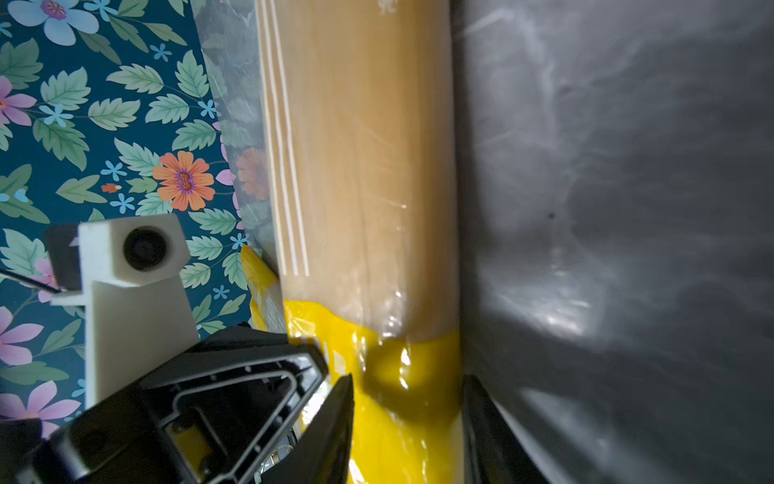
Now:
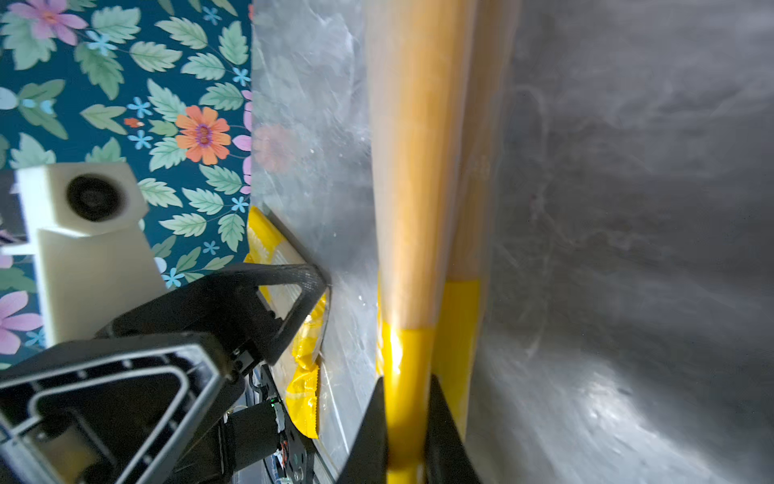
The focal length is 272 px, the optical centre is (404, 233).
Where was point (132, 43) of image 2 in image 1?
[88, 106]
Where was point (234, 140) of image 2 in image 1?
[217, 178]
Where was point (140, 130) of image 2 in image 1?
[120, 193]
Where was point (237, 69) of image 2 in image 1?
[202, 102]
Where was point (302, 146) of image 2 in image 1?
[266, 174]
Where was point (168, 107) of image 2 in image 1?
[141, 162]
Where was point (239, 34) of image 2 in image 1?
[195, 64]
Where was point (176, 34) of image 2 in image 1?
[130, 83]
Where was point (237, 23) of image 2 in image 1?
[190, 53]
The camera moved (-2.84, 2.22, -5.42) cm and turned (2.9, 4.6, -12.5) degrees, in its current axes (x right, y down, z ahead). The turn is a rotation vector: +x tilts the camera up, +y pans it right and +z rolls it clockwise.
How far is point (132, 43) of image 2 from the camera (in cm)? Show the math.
Match in image 1: (88, 106)
Lens distortion: small, but non-square pixels can throw off triangulation
Depth by eye: about 46.9 cm
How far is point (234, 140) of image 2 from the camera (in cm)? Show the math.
Match in image 1: (217, 178)
Lens distortion: small
Corrected for the turn = (217, 178) rotated by (-2.9, -4.6, 12.5) degrees = (202, 146)
Shift in x = 202 - 234 = -32 px
Pixels from centre = 202 - 404 = -202 px
Depth = (focal length * move right - pixels from centre * move ahead) / shift = (272 * (-2.84) - (-202) * (-5.42)) / (-32) = (-772.48 - 1094.84) / (-32) = -1867.32 / (-32) = 58.4 cm
